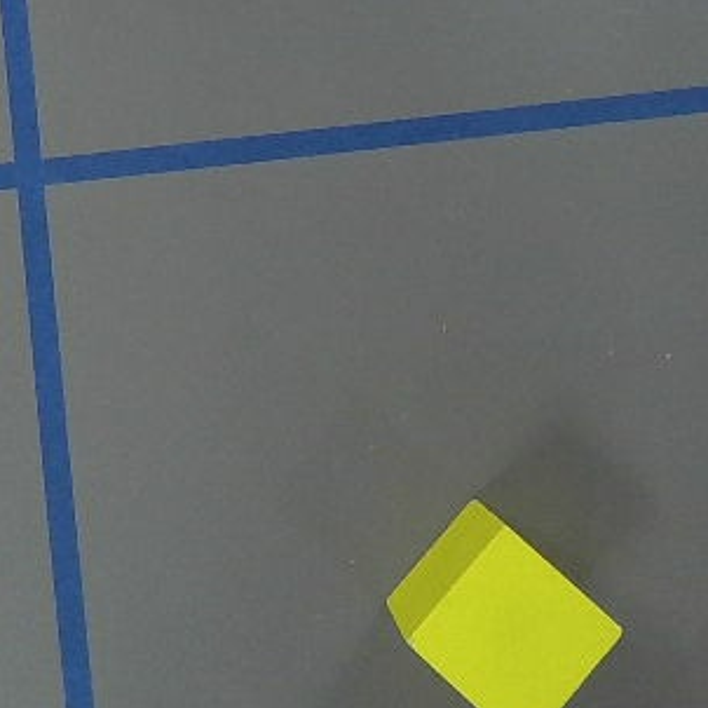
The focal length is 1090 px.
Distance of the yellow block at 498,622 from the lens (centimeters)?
Roughly 34.7 cm from the viewpoint.
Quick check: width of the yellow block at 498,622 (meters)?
That'd be about 0.066 m.
